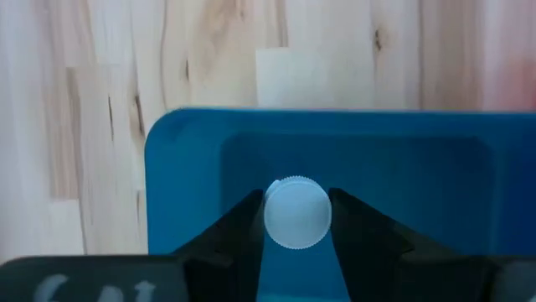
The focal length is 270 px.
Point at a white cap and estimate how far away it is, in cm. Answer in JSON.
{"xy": [298, 205], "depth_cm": 10.0}
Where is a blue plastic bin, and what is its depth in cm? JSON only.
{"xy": [438, 167], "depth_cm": 16.0}
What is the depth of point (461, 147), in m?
0.158
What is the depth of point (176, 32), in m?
0.174
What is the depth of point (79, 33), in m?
0.183
